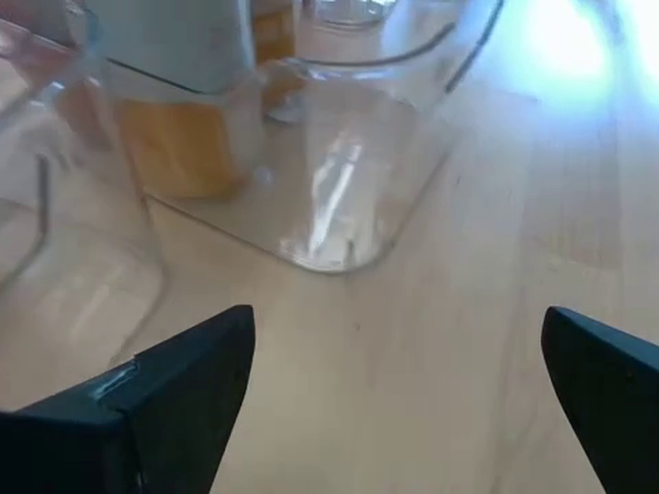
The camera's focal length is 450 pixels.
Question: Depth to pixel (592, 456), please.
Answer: Pixel (592, 456) sits about 8.4 cm away.

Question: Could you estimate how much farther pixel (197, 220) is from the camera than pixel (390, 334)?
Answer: 4.0 cm farther.

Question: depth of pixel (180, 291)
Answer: About 19.2 cm.

